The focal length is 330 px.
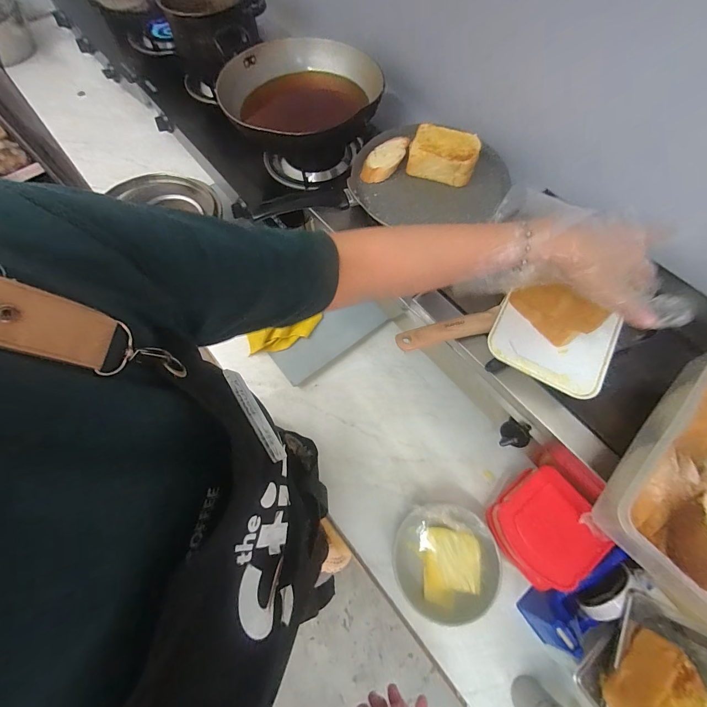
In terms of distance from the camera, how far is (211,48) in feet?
2.555

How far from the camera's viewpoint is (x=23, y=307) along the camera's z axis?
0.144 m

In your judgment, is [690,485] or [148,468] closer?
[148,468]

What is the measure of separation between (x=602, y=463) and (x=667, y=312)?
0.708 ft

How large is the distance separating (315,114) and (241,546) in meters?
0.830

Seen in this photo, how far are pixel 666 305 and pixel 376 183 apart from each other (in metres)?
0.469

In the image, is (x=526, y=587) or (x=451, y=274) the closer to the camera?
(x=451, y=274)

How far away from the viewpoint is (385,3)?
38.67 inches

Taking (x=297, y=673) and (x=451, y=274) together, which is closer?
(x=451, y=274)

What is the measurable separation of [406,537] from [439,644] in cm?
14.6

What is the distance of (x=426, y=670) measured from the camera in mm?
1033

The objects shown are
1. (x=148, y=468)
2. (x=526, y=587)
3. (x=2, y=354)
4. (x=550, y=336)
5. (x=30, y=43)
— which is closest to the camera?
(x=2, y=354)

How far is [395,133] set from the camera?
0.633 metres

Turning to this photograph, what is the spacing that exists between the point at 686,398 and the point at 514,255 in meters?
0.271

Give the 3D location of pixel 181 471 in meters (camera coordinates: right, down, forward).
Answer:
(-0.099, 0.068, 0.192)

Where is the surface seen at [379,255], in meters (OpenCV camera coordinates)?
(0.024, -0.091, 0.308)

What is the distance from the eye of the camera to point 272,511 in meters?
0.254

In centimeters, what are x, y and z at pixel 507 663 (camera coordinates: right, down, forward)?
(22.0, 44.5, 47.7)

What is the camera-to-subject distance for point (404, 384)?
63.5 centimetres

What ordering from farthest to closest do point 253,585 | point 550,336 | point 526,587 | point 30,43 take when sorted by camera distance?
point 30,43 → point 526,587 → point 550,336 → point 253,585

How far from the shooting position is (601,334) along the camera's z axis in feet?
1.455

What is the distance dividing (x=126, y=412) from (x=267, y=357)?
49.8 cm

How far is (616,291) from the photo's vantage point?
0.325 metres
